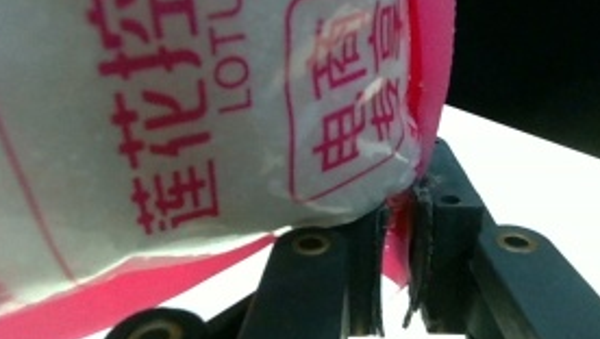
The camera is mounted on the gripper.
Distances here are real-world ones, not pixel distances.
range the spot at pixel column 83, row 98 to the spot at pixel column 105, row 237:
23 mm.
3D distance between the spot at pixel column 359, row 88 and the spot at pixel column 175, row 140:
27 mm.
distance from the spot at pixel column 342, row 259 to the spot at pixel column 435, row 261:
18 mm.
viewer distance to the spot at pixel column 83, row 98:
57 mm.
